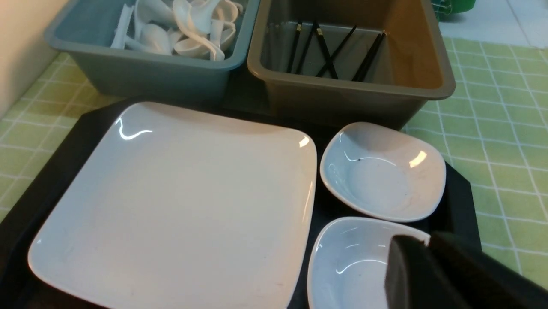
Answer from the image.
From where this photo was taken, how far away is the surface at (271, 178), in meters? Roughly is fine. Roughly 0.43 meters.
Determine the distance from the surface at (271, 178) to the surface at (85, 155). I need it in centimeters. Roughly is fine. Roughly 20 centimeters.
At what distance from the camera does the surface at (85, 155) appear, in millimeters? Roughly 416 millimeters.
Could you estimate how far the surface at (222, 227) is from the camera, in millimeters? Roughly 387 millimeters.
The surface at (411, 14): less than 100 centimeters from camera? Yes.
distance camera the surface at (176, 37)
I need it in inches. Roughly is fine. Roughly 21 inches.
